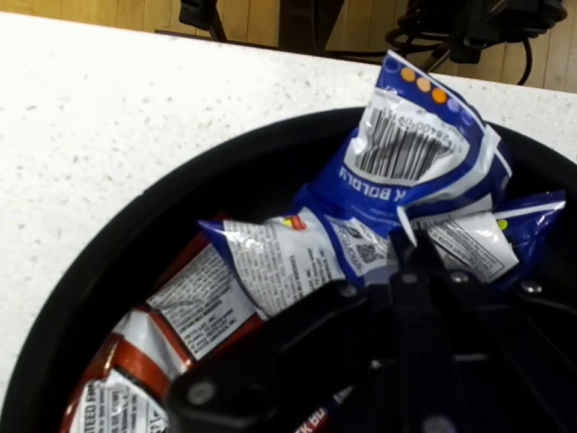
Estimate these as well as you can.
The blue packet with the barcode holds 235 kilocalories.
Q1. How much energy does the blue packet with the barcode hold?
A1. It holds 235 kilocalories.

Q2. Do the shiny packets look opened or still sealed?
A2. They look still sealed

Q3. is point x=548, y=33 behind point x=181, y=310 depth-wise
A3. yes

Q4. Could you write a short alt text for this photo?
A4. A black robot gripper reaches into a round black container of blue and red snack bags on a white speckled surface.

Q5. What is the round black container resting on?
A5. A white speckled surface

